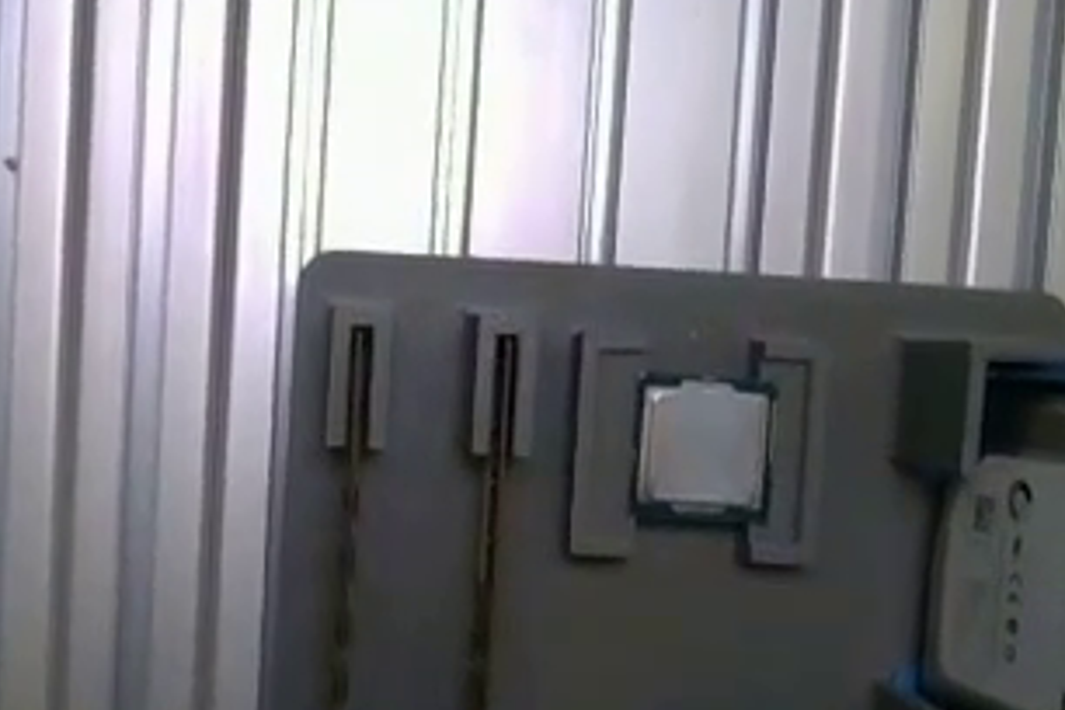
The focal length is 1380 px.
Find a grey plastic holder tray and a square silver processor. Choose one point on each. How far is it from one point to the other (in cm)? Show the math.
Grey plastic holder tray: at (683, 666), depth ≈ 36.4 cm
Square silver processor: at (701, 464), depth ≈ 34.9 cm
Gap across the image ≈ 5.4 cm
Depth gap = 36.4 - 34.9 = 1.5 cm
Straight-line distance = sqrt(gap across the image^2 + depth gap^2) = sqrt(5.4^2 + 1.5^2) = 5.6 cm
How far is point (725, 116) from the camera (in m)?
0.362
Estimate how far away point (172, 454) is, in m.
0.363
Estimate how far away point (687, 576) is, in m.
0.362
